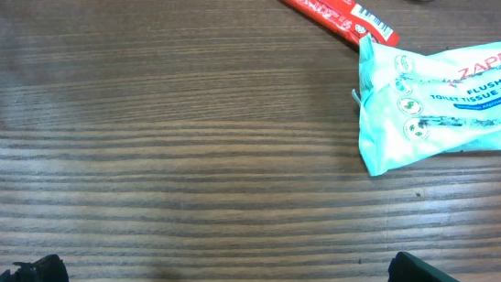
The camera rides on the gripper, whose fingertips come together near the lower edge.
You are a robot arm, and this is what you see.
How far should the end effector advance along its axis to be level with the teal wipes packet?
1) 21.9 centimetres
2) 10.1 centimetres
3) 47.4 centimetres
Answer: 2
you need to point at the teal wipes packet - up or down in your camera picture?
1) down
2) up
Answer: 2
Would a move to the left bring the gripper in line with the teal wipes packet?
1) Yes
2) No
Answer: 2
